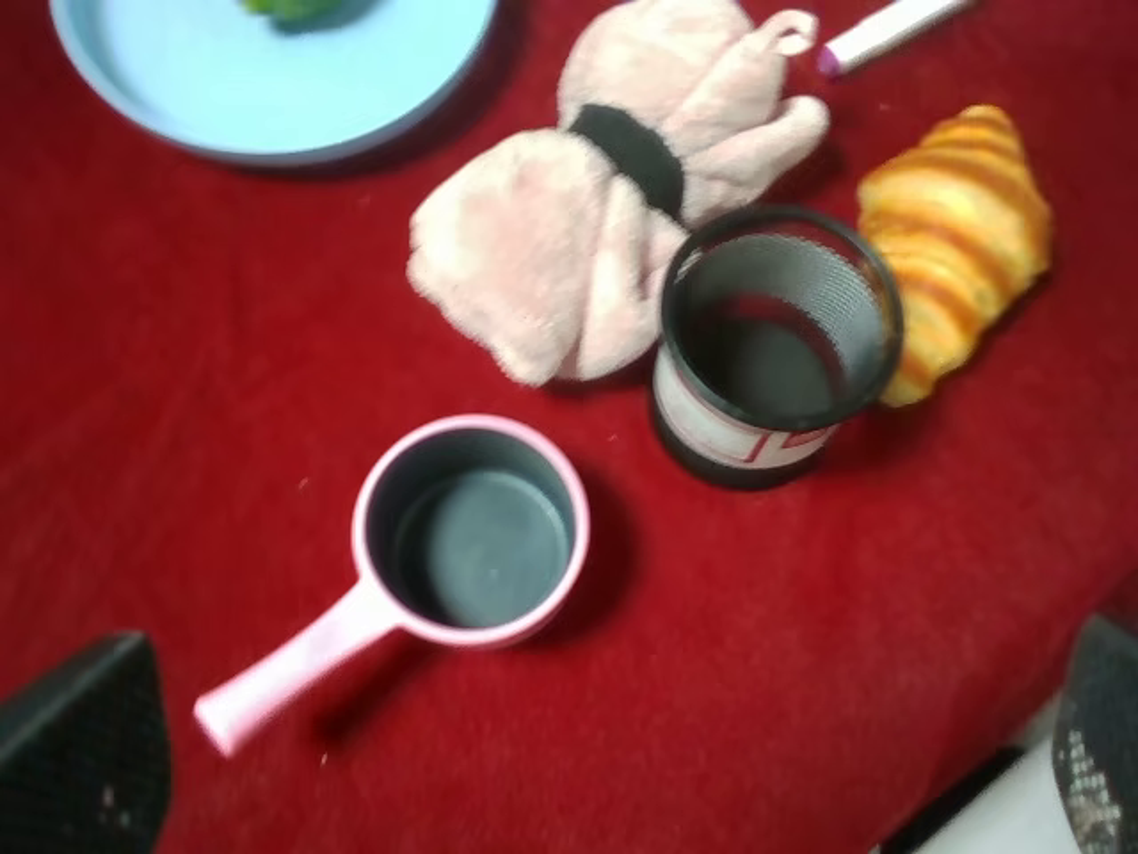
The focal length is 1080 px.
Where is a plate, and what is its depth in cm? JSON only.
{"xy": [214, 89], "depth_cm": 51.5}
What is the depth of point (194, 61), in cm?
52.0
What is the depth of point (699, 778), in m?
0.431
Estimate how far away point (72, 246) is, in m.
0.496
